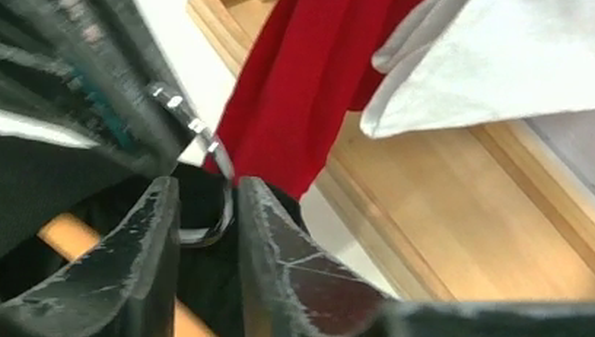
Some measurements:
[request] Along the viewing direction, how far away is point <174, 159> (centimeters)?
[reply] 14.5 cm
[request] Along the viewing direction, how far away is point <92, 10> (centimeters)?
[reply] 12.2 cm
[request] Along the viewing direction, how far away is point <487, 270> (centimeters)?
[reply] 70.7 cm
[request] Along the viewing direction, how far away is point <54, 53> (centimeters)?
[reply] 12.7 cm
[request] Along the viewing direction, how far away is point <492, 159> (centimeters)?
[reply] 78.2 cm
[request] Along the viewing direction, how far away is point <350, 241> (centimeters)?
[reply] 67.0 cm
